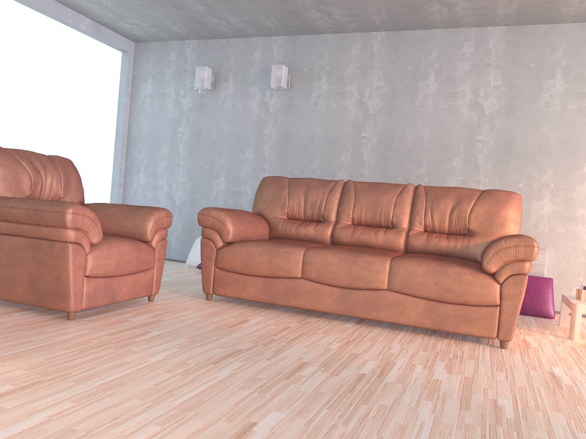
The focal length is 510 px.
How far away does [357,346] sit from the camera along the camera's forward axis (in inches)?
104

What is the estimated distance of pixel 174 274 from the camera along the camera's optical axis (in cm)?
466

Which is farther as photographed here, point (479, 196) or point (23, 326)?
point (479, 196)

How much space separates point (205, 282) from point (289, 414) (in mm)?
1950

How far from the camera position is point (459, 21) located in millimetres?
4475

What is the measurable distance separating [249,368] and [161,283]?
2177 mm

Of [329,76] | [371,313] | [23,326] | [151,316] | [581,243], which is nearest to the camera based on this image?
[23,326]

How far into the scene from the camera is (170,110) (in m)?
5.72

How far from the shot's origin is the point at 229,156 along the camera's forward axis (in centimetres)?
544

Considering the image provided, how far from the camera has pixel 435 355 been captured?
2615 mm

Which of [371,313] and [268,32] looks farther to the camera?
[268,32]

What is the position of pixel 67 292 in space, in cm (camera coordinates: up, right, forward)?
(-38, -117, 264)

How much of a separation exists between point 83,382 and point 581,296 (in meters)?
3.17

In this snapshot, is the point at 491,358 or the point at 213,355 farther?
the point at 491,358

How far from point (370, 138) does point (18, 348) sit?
3.61m

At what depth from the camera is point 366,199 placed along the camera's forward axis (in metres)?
3.87

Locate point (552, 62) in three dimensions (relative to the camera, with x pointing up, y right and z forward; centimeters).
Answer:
(135, 223, 435)

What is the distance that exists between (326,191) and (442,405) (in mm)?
2334

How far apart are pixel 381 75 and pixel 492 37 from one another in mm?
1022

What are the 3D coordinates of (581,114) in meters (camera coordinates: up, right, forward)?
(0.89, 2.43, 4.27)

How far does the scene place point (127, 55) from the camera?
5.83 m

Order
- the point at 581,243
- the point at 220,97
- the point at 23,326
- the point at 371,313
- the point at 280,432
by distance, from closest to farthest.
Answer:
1. the point at 280,432
2. the point at 23,326
3. the point at 371,313
4. the point at 581,243
5. the point at 220,97

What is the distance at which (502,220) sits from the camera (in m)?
3.52
